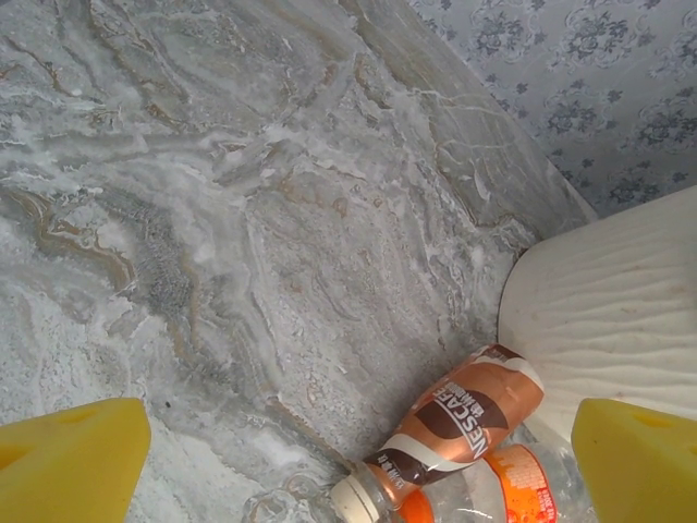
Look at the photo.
Operator: I'd like the distance from the camera to the point at <318, 448>. [inches] Digits only.
Robot: 11.3
Operator: Estimate the camera's range to the point at <37, 221>. [inches] Digits only.
Robot: 9.4
Operator: What's the distance between the point at <37, 221> and the point at <212, 132>? [inches] Digits only.
Robot: 4.7
Operator: how far is it the point at <318, 448> to the point at <102, 175>
[inches] Digits only.
Robot: 8.7
